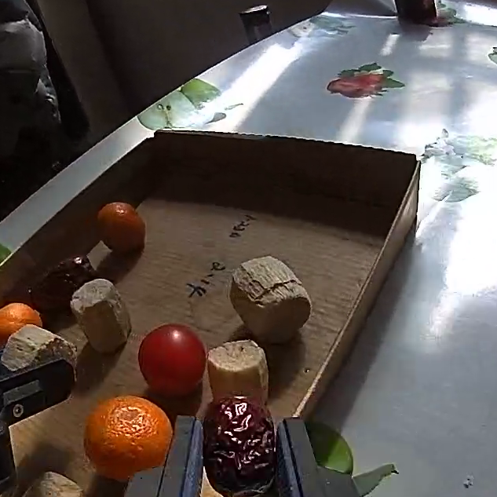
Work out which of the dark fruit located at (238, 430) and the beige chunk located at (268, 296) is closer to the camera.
dark fruit
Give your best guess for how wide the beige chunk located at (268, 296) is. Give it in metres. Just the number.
0.030
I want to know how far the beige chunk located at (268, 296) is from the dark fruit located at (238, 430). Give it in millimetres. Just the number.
90
